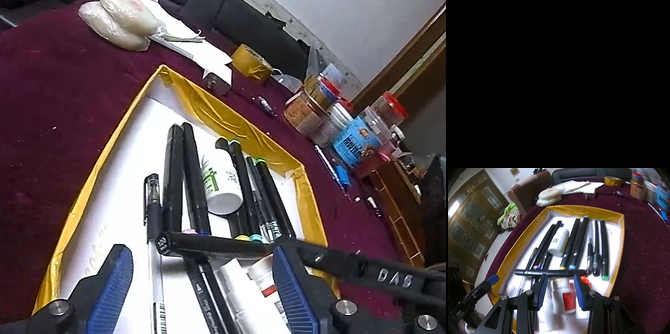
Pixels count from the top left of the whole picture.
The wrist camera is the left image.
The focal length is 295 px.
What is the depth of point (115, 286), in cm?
9.6
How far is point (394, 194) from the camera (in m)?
1.161
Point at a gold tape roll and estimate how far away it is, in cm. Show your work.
Pixel: (252, 64)
Endpoints: (233, 51), (268, 78)
Size in pixels = √((268 - 233)² + (78 - 51)²) = 44 px
True size ≈ 10.5 cm
Depth = focal length × true size / size in pixels = 295 × 10.5 / 44 = 70.4 cm
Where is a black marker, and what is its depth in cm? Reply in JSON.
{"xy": [217, 242], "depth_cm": 19.8}
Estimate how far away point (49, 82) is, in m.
0.230
